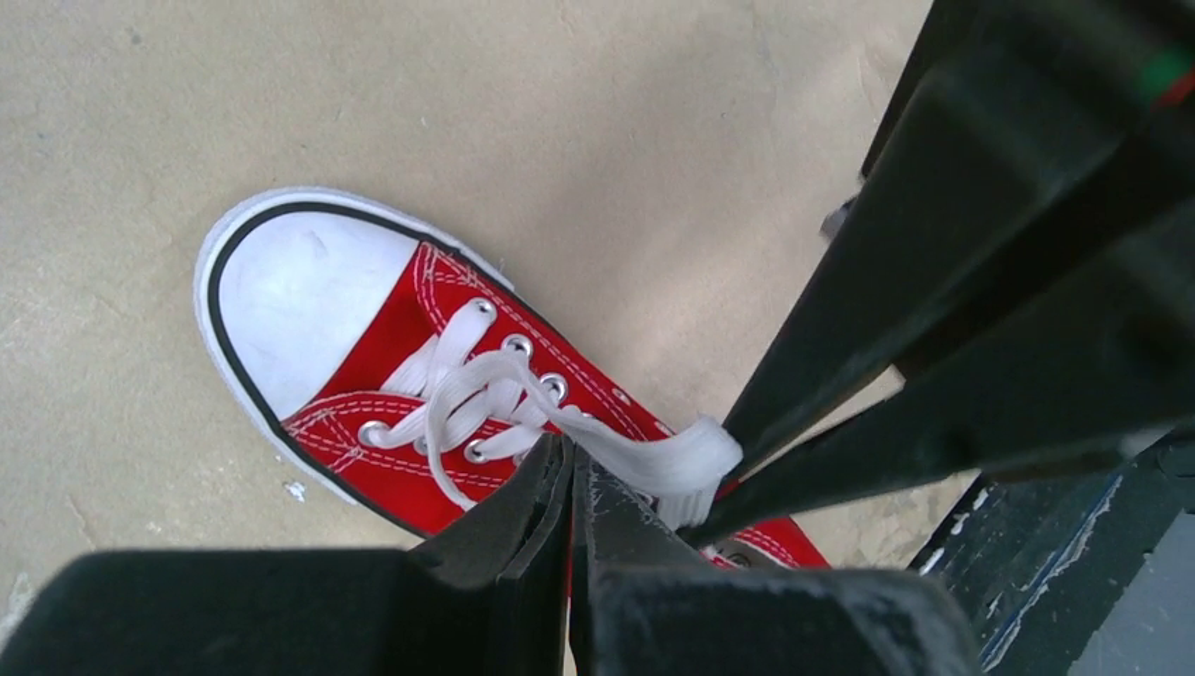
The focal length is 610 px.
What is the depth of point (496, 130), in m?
0.23
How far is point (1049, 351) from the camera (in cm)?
7.6
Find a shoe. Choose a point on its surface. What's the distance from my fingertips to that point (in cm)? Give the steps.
Where the fingertips would meet: pixel (574, 446), depth ≈ 14.8 cm
Shoe: pixel (400, 373), depth ≈ 18.1 cm
Forward = object depth − fingertip depth = 18.1 − 14.8 = 3.3 cm
Right of the fingertips ≈ -5.4 cm
Down from the fingertips ≈ -1.6 cm
Straight-line distance = √(forward² + right² + down²) = √(3.3² + (-5.4)² + (-1.6)²) = 6.5 cm
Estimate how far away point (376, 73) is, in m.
0.22
